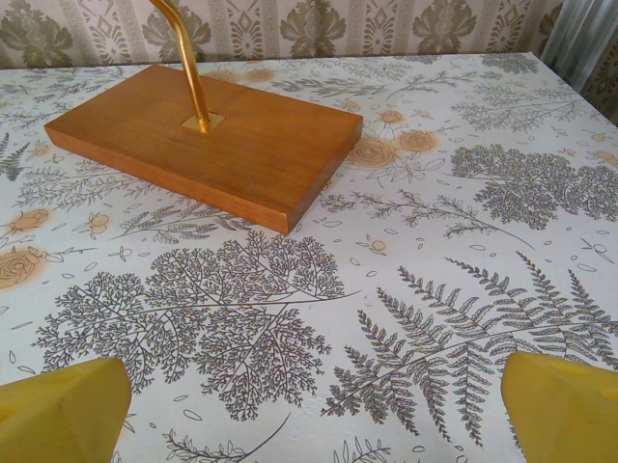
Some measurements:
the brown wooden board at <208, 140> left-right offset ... Left: 7 centimeters.
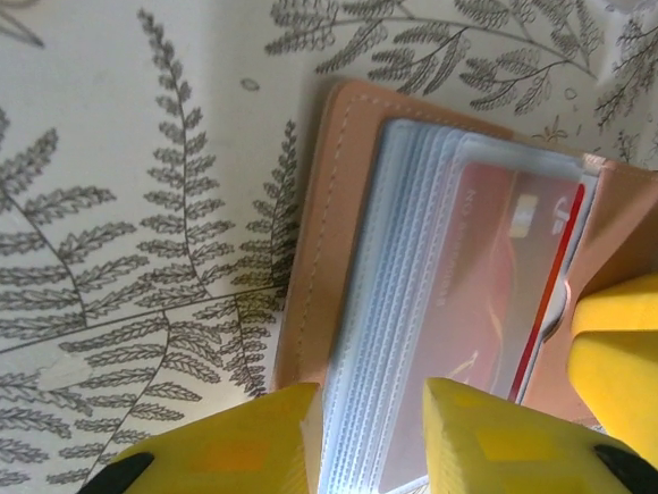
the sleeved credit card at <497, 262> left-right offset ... Right: 3 centimeters.
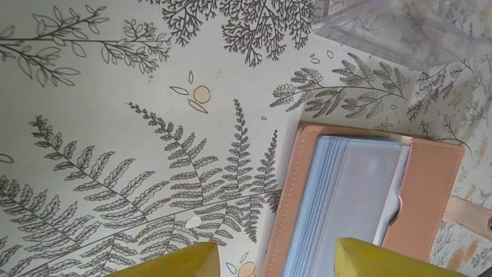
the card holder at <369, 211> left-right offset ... Right: 6 centimeters.
